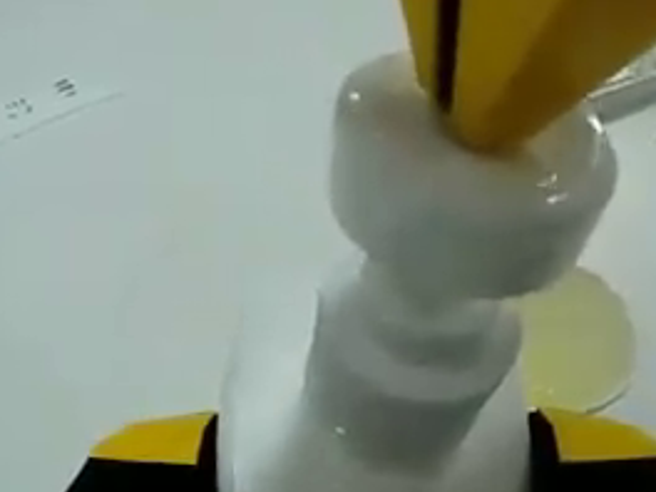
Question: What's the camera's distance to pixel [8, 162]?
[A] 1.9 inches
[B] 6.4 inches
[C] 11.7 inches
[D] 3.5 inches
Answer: [C] 11.7 inches

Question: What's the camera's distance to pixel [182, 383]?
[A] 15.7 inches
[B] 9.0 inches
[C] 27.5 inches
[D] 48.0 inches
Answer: [B] 9.0 inches

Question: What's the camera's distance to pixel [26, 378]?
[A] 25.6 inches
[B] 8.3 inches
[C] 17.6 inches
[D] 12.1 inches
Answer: [B] 8.3 inches

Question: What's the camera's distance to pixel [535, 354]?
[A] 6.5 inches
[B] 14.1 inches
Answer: [A] 6.5 inches

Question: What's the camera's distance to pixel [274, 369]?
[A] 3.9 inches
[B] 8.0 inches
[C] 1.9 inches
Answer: [A] 3.9 inches

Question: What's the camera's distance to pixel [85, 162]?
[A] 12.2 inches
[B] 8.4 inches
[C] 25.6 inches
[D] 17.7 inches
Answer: [A] 12.2 inches

